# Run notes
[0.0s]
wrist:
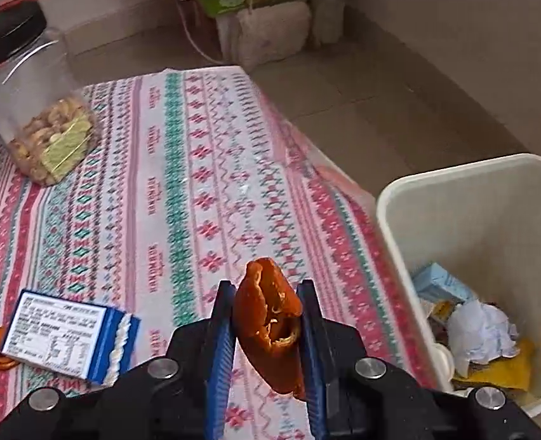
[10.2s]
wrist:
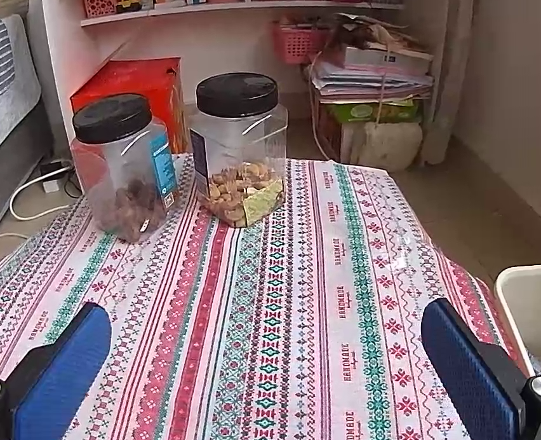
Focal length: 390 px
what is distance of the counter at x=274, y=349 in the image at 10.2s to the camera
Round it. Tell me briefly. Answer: Around 34 cm.
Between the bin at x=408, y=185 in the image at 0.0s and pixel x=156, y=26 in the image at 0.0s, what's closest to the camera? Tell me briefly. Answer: The bin at x=408, y=185 in the image at 0.0s is closer.
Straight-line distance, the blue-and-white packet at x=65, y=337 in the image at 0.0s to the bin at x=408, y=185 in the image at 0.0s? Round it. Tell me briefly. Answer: I get 30 cm.
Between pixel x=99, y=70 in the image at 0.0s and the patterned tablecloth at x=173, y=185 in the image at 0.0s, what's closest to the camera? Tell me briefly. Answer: The patterned tablecloth at x=173, y=185 in the image at 0.0s is closer to the camera.
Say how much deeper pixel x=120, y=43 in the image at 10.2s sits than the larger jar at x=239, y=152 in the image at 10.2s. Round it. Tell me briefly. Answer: Close to 65 cm.
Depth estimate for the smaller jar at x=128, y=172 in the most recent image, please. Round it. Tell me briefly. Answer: 41 cm from the camera.
